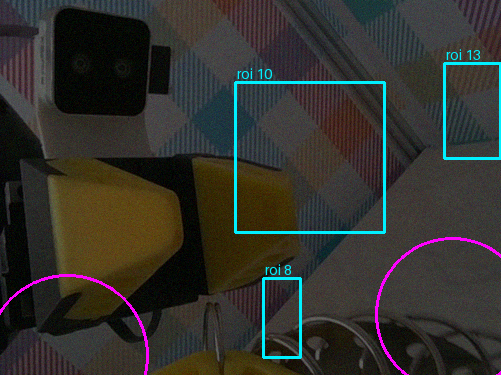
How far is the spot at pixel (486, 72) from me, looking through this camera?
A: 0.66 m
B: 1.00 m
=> A
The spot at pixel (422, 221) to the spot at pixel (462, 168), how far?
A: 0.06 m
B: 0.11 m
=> B
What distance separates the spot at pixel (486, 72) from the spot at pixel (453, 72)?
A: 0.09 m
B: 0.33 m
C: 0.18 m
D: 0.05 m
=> D
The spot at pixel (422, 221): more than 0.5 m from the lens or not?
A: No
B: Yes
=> B
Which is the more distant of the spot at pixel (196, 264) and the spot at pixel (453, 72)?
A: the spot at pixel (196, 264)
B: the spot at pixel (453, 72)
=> B
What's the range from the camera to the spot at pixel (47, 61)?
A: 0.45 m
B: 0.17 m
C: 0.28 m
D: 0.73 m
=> B
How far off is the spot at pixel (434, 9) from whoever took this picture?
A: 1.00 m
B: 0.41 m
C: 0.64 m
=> C
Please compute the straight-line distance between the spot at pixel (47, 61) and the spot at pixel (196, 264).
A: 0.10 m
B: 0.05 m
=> A
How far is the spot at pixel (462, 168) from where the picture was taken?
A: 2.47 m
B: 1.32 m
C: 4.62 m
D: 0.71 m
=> D
